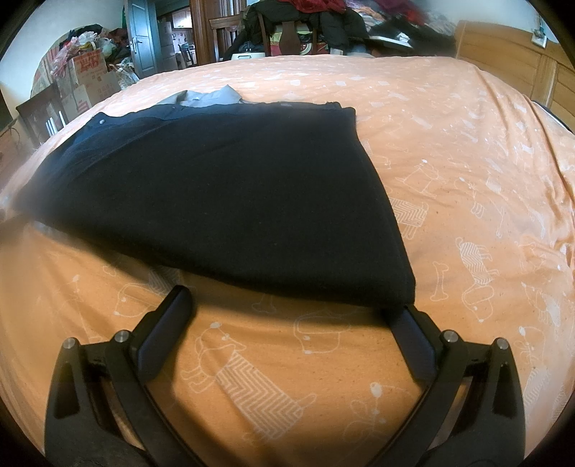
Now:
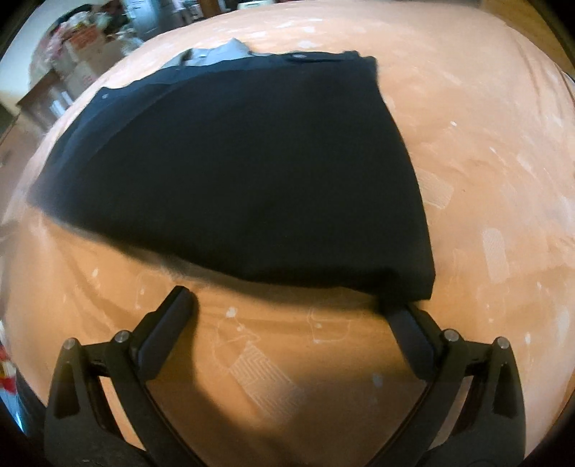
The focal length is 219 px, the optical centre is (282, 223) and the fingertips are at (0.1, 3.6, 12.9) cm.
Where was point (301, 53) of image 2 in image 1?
[287, 103]
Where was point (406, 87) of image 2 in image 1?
[381, 132]
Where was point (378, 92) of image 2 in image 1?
[357, 137]
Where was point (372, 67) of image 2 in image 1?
[351, 116]
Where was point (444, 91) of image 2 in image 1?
[415, 134]
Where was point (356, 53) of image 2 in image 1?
[337, 104]
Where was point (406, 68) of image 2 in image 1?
[381, 116]
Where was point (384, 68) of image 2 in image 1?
[362, 117]
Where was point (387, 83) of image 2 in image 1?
[364, 130]
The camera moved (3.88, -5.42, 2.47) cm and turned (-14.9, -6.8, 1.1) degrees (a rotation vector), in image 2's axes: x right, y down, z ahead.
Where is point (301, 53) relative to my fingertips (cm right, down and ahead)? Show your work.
Match in image 1: (287, 103)
Lens distortion: too large to triangulate
Depth by eye ≈ 20.2 cm
Right of the camera ≈ 2.3 cm
Down from the camera ≈ -20.3 cm
From the fingertips = (right, down, depth) - fingertips = (2.3, -20.3, 20.2) - (0.1, 3.6, 12.9) = (2.2, -23.9, 7.3) cm
If I closed now, would that point be between the fingertips? no
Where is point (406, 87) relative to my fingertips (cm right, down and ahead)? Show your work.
Match in image 1: (381, 132)
Lens distortion: too large to triangulate
Depth by eye ≈ 15.2 cm
Right of the camera ≈ 11.9 cm
Down from the camera ≈ -13.0 cm
From the fingertips = (right, down, depth) - fingertips = (11.9, -13.0, 15.2) - (0.1, 3.6, 12.9) = (11.8, -16.6, 2.3) cm
If I closed now, would that point be between the fingertips? no
